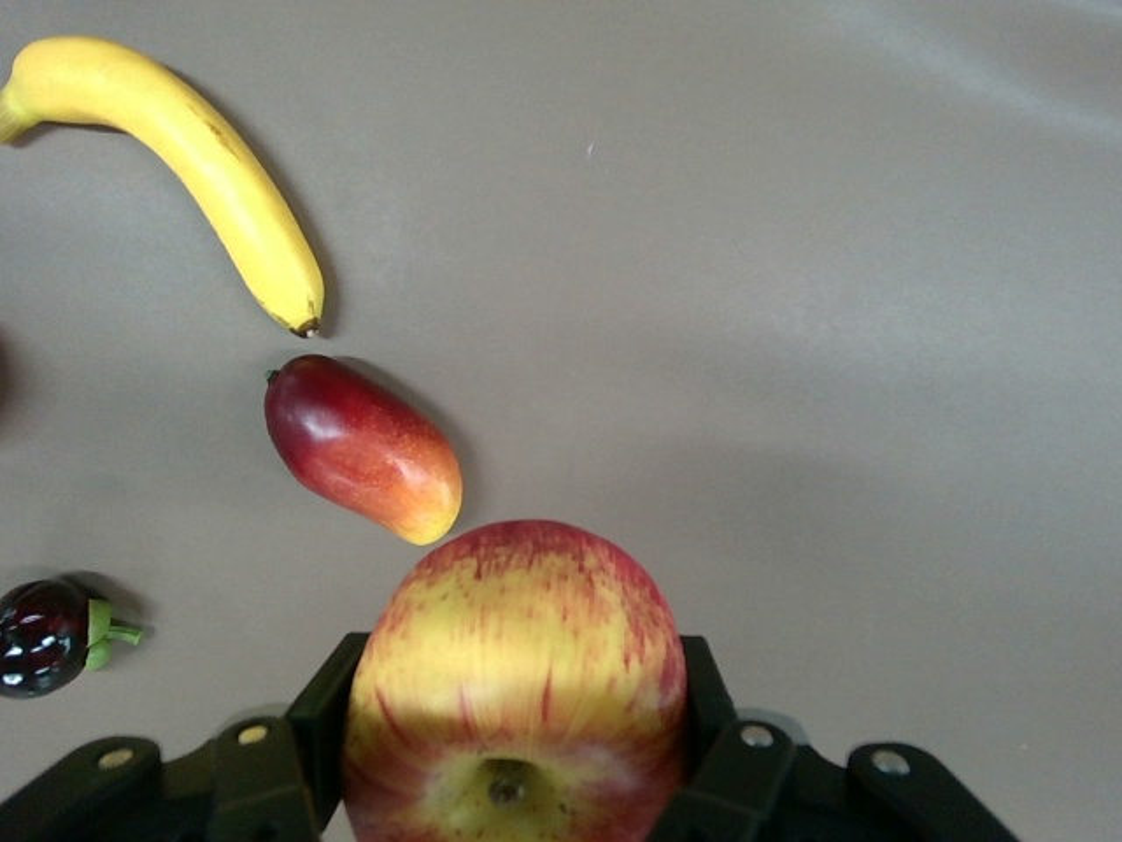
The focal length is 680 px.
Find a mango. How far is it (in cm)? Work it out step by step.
Pixel: (363, 448)
Edges: (267, 391), (460, 506)
Size in the image = sqrt((460 - 267)**2 + (506 - 391)**2) = 225 px
True size ~ 11.6 cm
Depth = focal length * true size / size in the image = 680 * 11.6 / 225 = 35.1 cm
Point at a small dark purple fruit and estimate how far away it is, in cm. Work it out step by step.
Pixel: (46, 635)
Edges: (70, 577), (70, 683)
Size in the image = 683 - 577 = 106 px
True size ~ 5.7 cm
Depth = focal length * true size / size in the image = 680 * 5.7 / 106 = 36.6 cm
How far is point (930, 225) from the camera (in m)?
0.393
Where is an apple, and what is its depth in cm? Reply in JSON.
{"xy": [514, 688], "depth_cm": 11.3}
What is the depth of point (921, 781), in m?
0.099
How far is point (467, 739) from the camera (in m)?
0.114
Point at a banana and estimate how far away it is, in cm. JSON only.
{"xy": [198, 162], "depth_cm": 32.6}
